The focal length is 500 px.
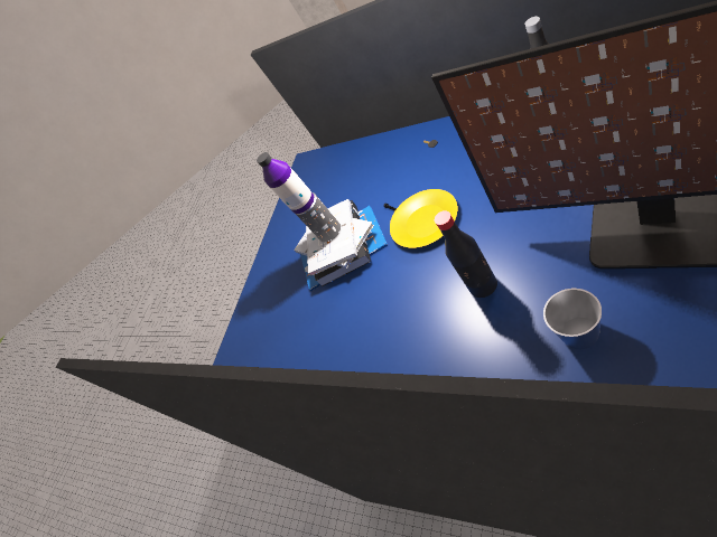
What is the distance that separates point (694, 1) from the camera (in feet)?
3.63

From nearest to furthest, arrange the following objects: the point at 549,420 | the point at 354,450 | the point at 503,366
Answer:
the point at 549,420 → the point at 503,366 → the point at 354,450

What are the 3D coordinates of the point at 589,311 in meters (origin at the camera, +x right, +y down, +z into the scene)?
(0.398, 0.074, 0.854)

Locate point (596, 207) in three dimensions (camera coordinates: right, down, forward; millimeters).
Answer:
(470, -121, 980)

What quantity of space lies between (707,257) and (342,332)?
71.2 cm

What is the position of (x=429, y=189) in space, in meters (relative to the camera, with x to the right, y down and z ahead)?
(0.176, -0.195, 1.227)

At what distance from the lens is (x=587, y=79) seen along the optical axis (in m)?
0.68

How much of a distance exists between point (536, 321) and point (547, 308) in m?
0.08

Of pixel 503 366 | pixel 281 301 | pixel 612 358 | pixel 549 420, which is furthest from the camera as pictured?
pixel 281 301

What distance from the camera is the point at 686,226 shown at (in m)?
0.87

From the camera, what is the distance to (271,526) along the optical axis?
6.577ft

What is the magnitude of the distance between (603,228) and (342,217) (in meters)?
0.60

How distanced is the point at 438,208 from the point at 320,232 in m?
0.29

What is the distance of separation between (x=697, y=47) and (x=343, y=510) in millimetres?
1819

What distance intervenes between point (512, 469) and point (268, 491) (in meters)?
1.57

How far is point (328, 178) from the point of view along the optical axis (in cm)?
149.3

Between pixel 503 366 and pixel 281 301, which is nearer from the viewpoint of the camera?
pixel 503 366

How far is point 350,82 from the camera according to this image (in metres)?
1.52

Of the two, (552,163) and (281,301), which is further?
(281,301)

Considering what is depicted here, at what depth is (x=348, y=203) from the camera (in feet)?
4.21

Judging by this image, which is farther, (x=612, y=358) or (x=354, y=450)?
(x=354, y=450)

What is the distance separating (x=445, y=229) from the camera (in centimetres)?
86.5

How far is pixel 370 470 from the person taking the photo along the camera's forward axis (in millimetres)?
1170
